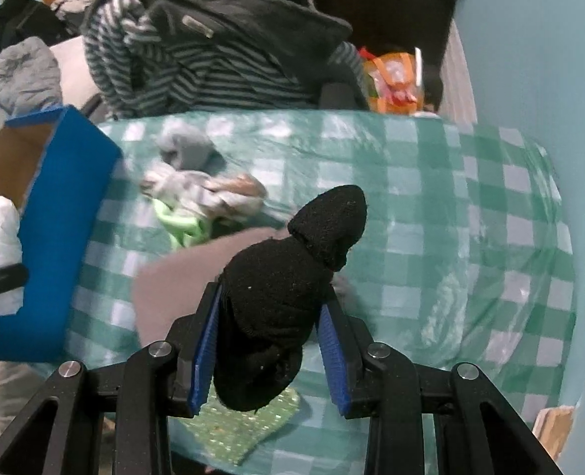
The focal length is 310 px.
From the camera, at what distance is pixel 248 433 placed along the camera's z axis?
0.229 meters

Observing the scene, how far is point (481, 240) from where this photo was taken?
25.7 cm

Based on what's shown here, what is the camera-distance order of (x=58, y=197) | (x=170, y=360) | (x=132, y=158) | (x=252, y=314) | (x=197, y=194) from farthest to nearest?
(x=132, y=158), (x=58, y=197), (x=197, y=194), (x=252, y=314), (x=170, y=360)

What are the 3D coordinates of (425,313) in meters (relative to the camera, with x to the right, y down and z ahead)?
(0.118, 0.068, 0.249)

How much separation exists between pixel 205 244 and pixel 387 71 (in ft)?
2.558

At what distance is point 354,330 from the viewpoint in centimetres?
8.9

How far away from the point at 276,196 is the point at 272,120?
0.318 feet

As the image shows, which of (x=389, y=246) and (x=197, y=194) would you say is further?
(x=389, y=246)

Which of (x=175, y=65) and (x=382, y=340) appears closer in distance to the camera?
(x=382, y=340)

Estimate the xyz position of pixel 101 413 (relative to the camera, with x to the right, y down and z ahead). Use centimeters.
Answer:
(-5.1, 5.0, 6.2)

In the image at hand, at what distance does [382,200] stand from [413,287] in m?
0.088

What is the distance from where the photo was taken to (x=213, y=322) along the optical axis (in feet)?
0.315

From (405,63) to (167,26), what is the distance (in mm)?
650

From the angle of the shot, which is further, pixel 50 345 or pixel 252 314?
pixel 50 345

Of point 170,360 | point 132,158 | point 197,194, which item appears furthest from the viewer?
point 132,158

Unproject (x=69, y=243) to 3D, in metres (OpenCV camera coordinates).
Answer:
(-0.266, 0.012, 0.299)

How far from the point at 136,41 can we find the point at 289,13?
0.258 metres

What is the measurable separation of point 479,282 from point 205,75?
1.807ft

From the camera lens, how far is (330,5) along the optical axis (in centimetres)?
78.7

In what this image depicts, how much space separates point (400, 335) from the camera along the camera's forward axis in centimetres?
24.8

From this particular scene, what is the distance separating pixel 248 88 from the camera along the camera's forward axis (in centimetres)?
52.9

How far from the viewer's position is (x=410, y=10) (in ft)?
2.397

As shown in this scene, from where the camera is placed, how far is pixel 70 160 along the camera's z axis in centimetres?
27.9
